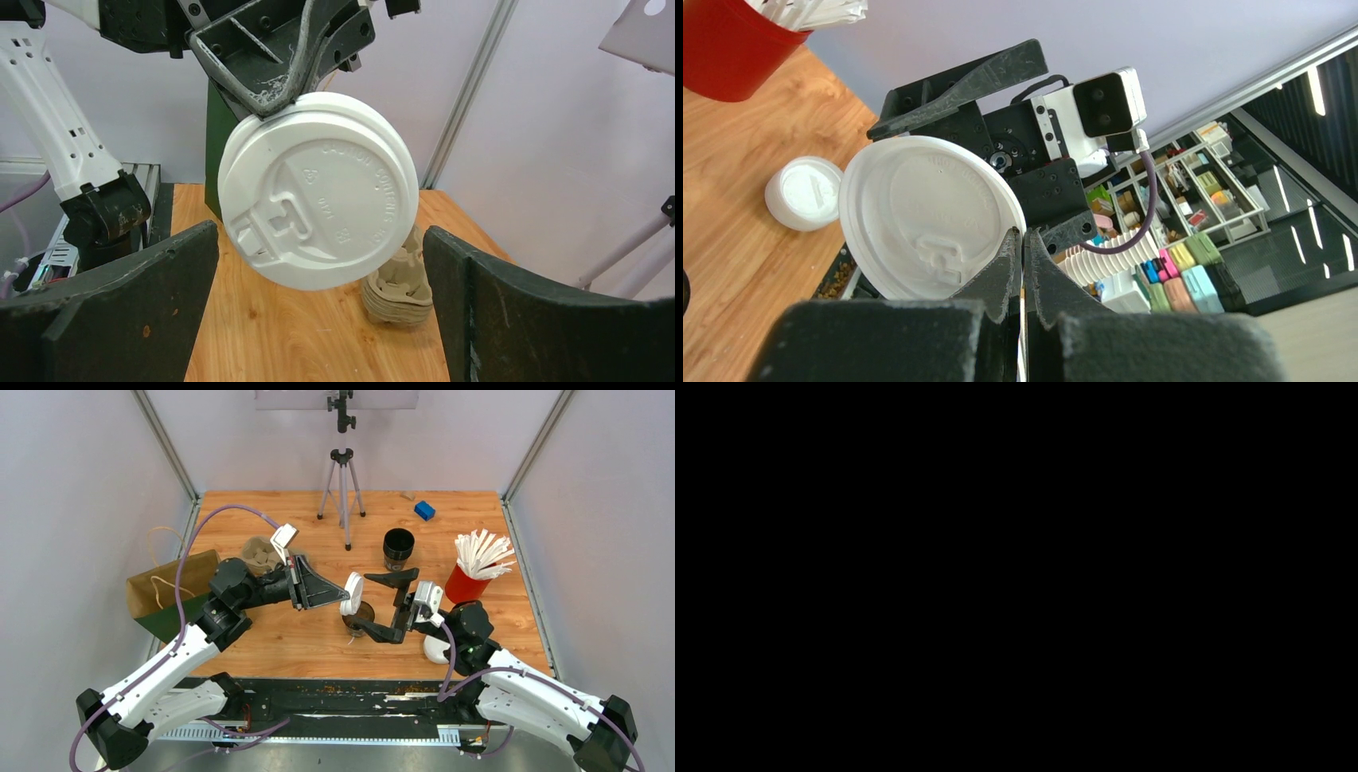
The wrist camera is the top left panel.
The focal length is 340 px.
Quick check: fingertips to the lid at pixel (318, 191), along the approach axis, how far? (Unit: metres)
0.005
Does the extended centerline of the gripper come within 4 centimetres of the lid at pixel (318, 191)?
yes
